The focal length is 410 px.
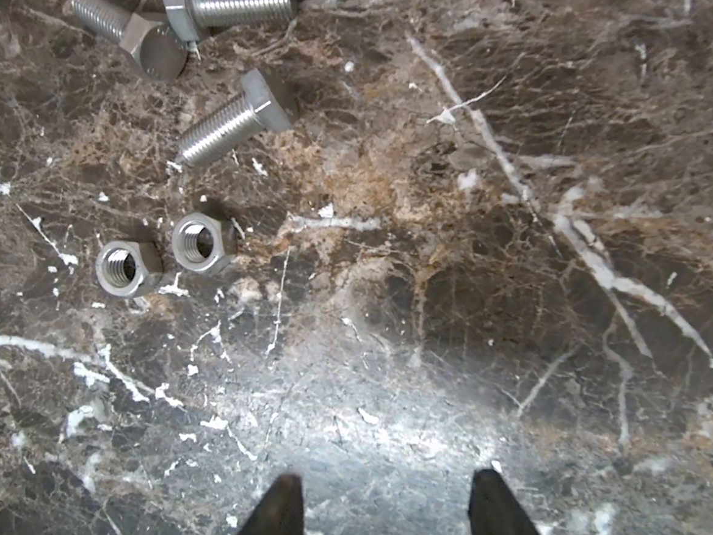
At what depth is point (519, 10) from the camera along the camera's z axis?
6.29 inches

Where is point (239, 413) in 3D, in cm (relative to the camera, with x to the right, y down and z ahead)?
(-5.3, 6.3, 19.7)

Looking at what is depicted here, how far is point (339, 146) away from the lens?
7.05 inches

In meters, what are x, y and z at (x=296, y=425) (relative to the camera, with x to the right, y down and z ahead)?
(-0.026, 0.067, 0.191)

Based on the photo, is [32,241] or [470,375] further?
[32,241]

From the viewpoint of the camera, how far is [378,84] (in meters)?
0.174

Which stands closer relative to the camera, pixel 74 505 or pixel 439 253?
pixel 439 253

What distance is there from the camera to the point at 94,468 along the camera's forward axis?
0.216 m

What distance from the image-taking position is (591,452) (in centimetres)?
16.3

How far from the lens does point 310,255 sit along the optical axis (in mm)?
185

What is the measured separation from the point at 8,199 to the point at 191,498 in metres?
0.164

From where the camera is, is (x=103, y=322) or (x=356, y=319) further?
(x=103, y=322)

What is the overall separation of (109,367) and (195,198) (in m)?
0.089

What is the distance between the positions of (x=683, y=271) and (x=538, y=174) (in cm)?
6.6

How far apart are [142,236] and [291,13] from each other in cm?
11.6

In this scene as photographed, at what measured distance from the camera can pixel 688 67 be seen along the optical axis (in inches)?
5.79

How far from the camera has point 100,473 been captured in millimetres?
216

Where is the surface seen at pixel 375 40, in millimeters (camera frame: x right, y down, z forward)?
(9, -90, 173)

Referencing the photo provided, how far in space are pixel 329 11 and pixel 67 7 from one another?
129 millimetres

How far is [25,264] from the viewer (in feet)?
0.714

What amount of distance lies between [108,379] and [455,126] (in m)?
0.198
